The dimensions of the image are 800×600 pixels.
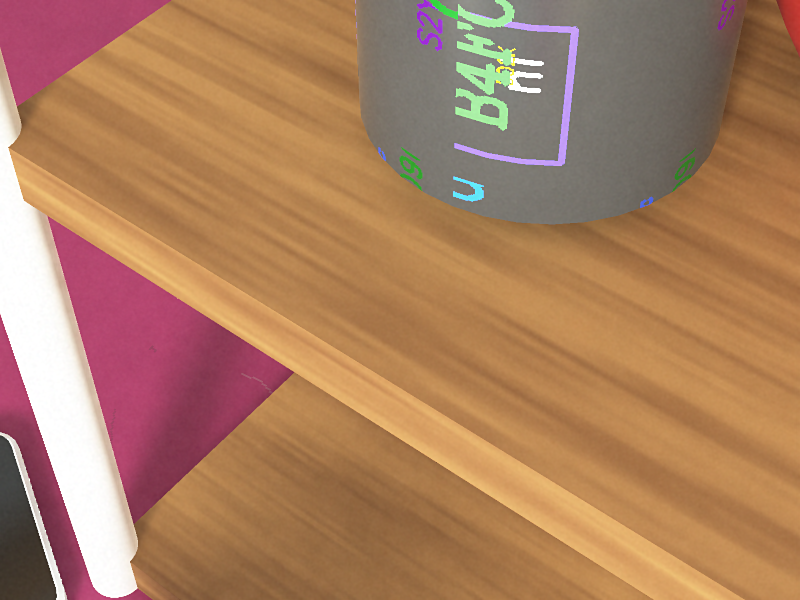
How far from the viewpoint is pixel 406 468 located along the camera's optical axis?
1.412ft

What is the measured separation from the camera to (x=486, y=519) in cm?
41.8

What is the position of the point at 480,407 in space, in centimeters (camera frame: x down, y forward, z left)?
(1.9, 24.2, -1.4)

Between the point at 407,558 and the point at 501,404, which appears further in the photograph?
the point at 407,558

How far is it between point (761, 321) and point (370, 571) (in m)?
0.185

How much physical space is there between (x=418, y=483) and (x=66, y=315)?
138 millimetres

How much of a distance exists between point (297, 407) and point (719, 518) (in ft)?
0.771

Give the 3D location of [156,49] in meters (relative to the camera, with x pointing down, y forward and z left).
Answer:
(-0.055, 0.309, 0.054)

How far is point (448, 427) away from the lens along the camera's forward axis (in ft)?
0.797

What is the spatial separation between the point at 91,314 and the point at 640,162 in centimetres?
28.4

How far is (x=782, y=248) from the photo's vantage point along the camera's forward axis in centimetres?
26.7

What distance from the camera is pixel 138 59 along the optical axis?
30.6 cm

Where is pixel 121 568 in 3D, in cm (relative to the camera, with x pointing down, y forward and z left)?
(7.8, 40.9, 8.1)

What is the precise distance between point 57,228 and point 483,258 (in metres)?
0.294

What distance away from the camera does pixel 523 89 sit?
0.240 metres

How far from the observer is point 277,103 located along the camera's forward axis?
296 mm

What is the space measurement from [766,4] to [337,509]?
19.5 cm

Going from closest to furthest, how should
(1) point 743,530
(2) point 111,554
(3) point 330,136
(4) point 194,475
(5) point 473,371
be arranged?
(1) point 743,530
(5) point 473,371
(3) point 330,136
(2) point 111,554
(4) point 194,475

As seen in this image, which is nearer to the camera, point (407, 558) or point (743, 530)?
point (743, 530)

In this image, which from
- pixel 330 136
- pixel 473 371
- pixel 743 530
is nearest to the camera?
pixel 743 530

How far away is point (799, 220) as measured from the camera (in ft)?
0.891

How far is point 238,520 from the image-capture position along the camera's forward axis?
41.8 centimetres

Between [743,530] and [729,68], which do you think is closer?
[743,530]
